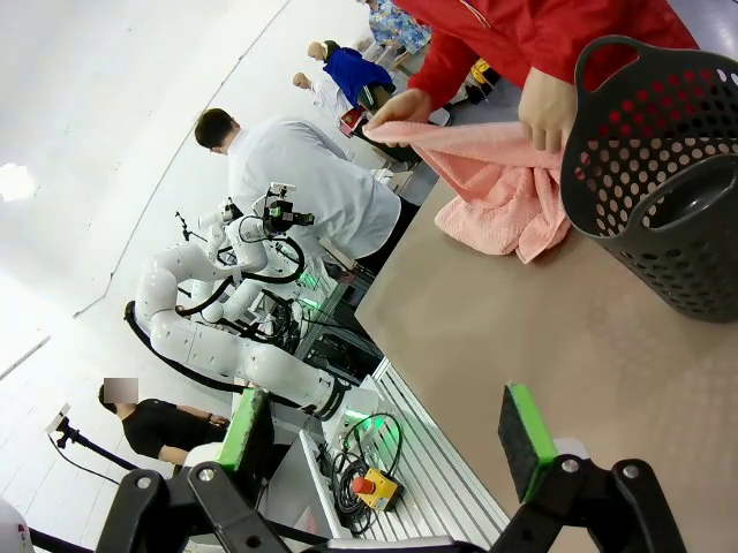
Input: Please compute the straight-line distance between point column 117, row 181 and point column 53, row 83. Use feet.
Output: 3.8 feet
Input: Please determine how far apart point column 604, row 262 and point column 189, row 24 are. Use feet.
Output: 12.3 feet
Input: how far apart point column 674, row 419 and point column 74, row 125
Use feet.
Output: 13.4 feet
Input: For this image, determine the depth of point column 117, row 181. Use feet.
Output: 10.1 feet
